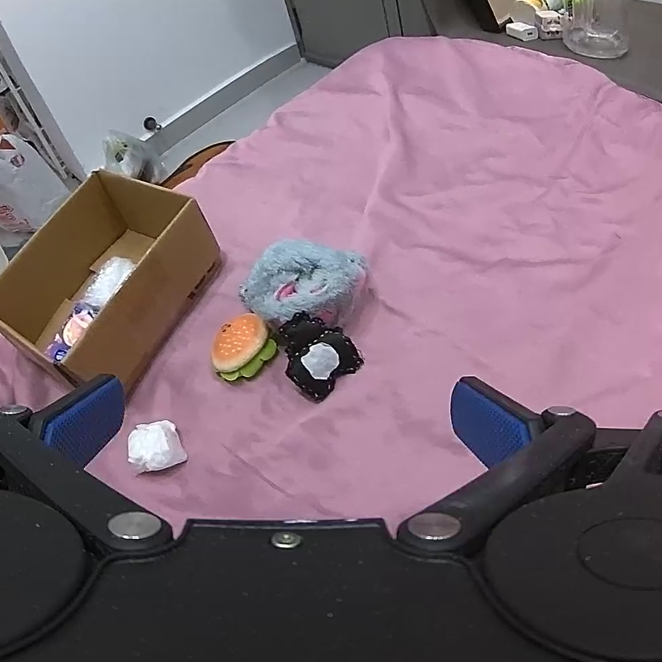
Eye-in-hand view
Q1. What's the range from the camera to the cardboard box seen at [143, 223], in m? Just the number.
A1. 0.55

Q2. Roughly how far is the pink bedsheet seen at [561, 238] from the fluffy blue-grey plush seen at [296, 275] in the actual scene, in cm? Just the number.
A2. 24

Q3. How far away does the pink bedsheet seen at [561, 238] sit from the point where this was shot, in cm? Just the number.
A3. 41

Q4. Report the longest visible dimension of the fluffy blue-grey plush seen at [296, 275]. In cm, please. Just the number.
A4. 8

